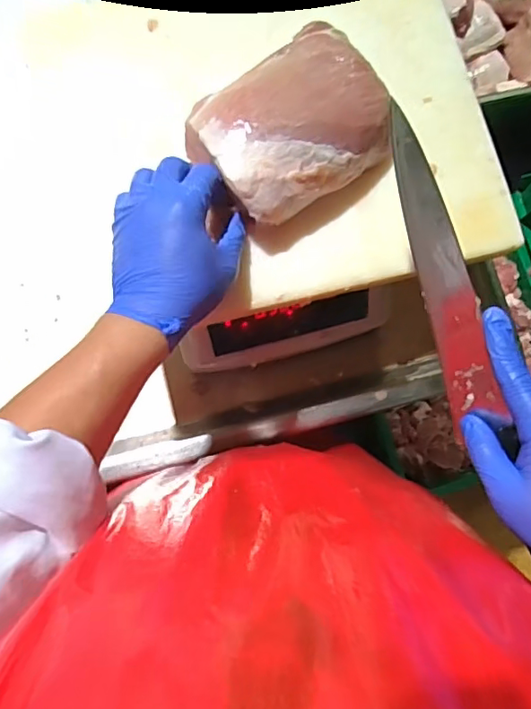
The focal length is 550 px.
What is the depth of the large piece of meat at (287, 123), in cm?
42.6
